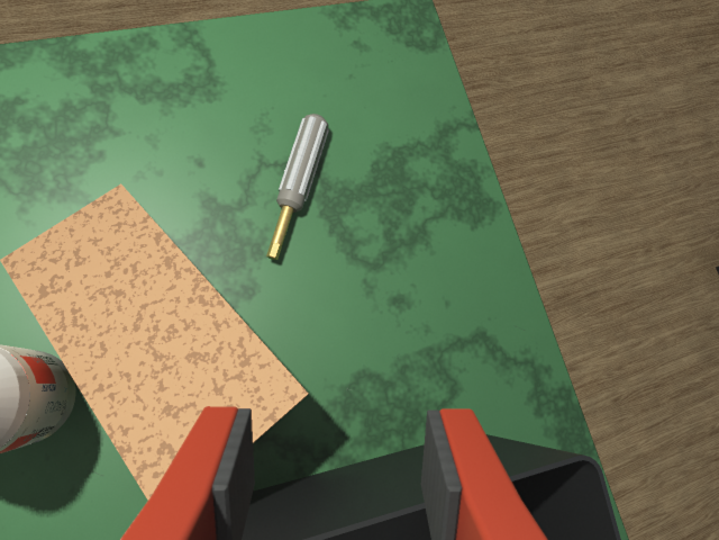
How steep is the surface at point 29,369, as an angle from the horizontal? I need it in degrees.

about 90 degrees

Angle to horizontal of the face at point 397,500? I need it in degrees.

about 90 degrees

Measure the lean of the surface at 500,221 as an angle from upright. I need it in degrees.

about 90 degrees

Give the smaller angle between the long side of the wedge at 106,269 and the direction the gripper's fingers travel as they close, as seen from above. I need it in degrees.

about 48 degrees

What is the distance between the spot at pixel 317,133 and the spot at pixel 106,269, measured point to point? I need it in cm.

about 16.4 centimetres

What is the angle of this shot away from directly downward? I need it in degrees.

about 18 degrees

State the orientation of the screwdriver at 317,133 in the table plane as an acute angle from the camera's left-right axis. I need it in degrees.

about 75 degrees

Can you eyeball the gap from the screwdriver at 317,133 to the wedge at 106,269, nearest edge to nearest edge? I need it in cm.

about 4.3 centimetres

